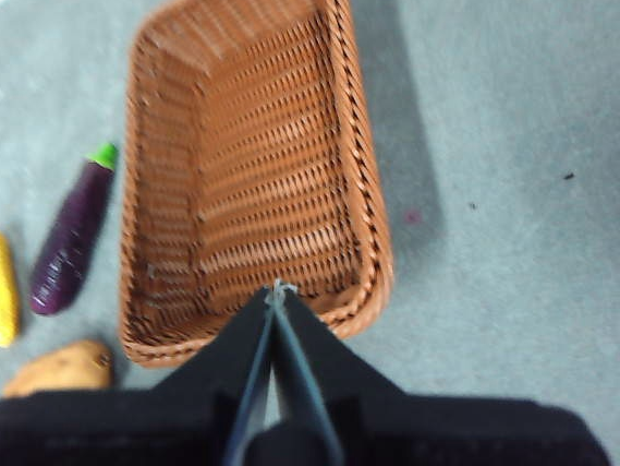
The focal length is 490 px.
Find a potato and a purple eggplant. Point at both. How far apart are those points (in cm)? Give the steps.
Potato: pixel (78, 367), depth ~ 38.2 cm
Purple eggplant: pixel (61, 266), depth ~ 44.3 cm
Difference across the image ~ 8.1 cm
Depth difference = 44.3 - 38.2 = 6.1 cm
Distance = sqrt(difference across the image**2 + depth difference**2) = sqrt(8.1**2 + 6.1**2) = 10.1 cm
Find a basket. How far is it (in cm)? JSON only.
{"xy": [253, 187], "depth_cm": 36.9}
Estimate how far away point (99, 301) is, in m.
0.441
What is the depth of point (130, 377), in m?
0.397
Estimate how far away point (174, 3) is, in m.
0.396
